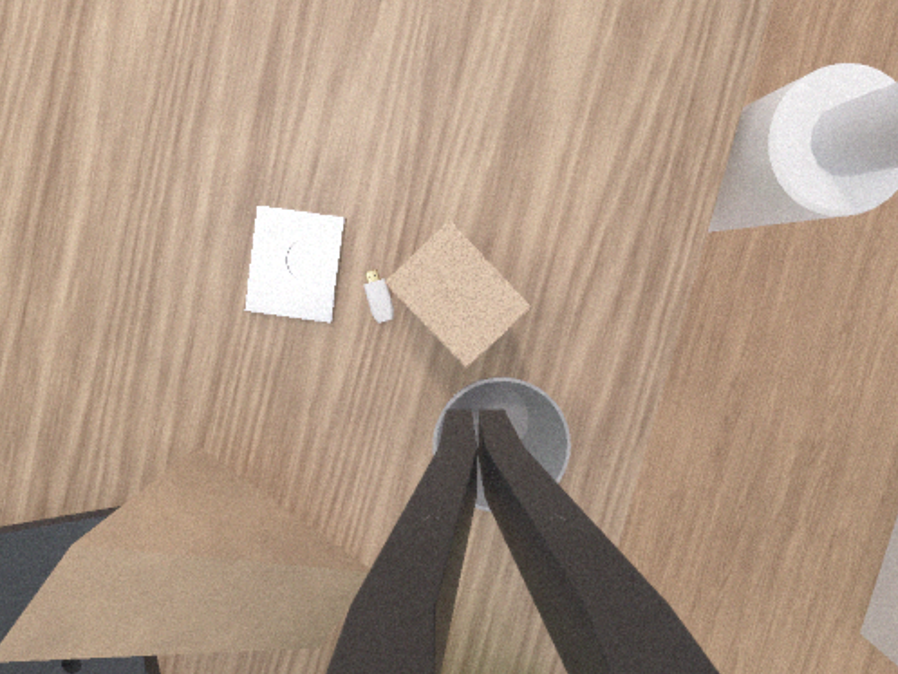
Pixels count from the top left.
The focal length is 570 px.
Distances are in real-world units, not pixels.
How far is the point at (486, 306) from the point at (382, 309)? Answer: 121 millimeters
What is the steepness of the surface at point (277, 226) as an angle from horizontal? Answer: 0°
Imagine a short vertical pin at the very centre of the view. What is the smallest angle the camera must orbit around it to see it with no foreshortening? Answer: 83°
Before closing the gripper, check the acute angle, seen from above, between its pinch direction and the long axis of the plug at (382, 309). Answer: 74°
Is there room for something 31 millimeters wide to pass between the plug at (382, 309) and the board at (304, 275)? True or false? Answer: false
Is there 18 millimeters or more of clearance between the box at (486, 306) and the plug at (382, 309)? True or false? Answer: false
